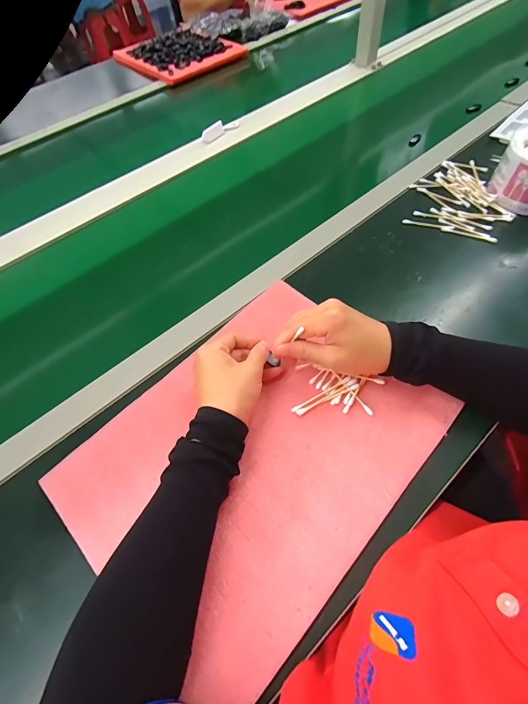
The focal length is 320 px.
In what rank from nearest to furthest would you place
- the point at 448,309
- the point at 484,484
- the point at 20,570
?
the point at 20,570 → the point at 448,309 → the point at 484,484

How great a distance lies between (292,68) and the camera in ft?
3.610

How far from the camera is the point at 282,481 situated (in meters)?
0.302

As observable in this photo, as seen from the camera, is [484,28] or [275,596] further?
[484,28]

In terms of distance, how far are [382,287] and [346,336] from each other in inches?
7.48

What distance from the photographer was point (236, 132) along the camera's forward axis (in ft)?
2.226

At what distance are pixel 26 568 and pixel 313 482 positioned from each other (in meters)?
0.277

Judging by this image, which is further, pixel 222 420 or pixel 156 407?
pixel 156 407

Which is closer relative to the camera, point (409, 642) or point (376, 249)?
point (409, 642)

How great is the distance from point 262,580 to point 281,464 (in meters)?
0.093

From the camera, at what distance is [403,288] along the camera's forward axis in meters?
0.430

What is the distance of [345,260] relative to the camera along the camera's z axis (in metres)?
0.458

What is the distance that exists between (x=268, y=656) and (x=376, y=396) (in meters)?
0.234

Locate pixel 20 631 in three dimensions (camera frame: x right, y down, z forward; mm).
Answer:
(-205, 234, 270)

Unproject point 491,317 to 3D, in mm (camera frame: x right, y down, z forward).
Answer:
(279, -42, 396)

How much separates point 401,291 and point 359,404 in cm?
18.8

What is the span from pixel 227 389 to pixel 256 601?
17.0cm

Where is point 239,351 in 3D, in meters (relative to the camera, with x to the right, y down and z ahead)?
(-0.026, -0.001, 0.346)

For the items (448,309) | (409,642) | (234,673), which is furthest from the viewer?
(448,309)

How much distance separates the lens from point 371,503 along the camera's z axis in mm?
283

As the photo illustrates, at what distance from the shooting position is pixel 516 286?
0.415 m

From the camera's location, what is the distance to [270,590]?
25.9 cm

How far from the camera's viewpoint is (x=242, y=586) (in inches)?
10.41
